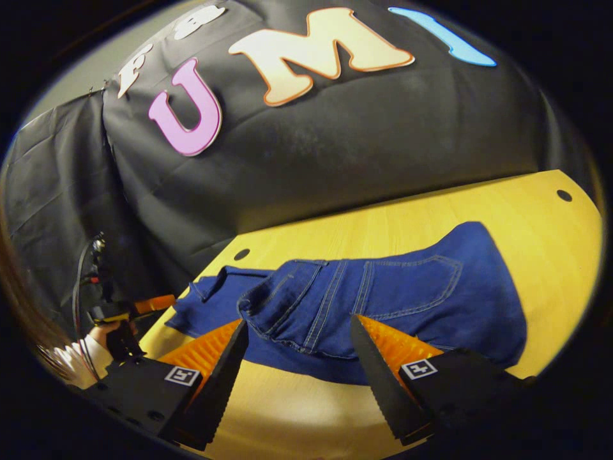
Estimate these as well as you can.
Seen from the camera, pixel (454, 237) lies at a depth of 23 cm.
Checking pixel (189, 174) against pixel (315, 329), the farther from the camera turns out to be pixel (189, 174).
The depth of the jeans near (398, 301) is 20 cm.
